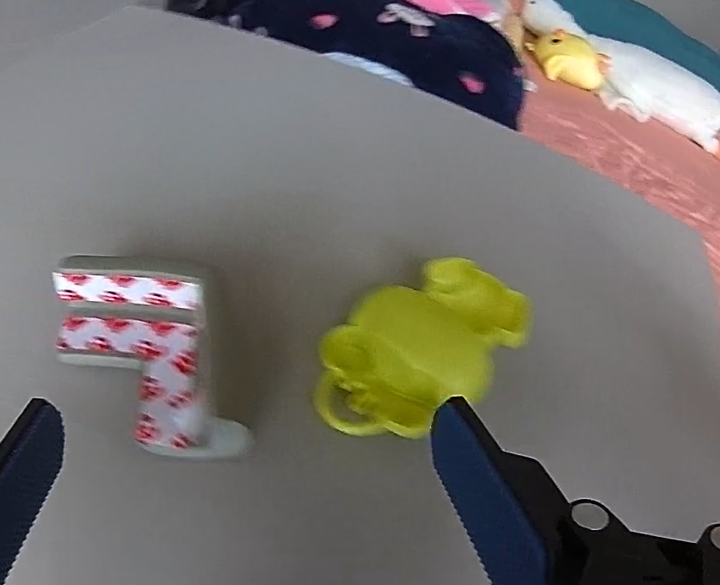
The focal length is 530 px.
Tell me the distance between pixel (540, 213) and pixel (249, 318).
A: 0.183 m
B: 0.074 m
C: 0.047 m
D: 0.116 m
A
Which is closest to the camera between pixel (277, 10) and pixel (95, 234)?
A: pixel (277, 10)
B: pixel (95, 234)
B
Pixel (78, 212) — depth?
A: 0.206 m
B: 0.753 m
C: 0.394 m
A
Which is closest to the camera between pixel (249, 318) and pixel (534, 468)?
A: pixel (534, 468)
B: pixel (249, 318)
A
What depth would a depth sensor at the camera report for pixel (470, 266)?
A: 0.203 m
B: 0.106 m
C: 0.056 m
A
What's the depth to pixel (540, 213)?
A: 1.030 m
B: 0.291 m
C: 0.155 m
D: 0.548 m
B
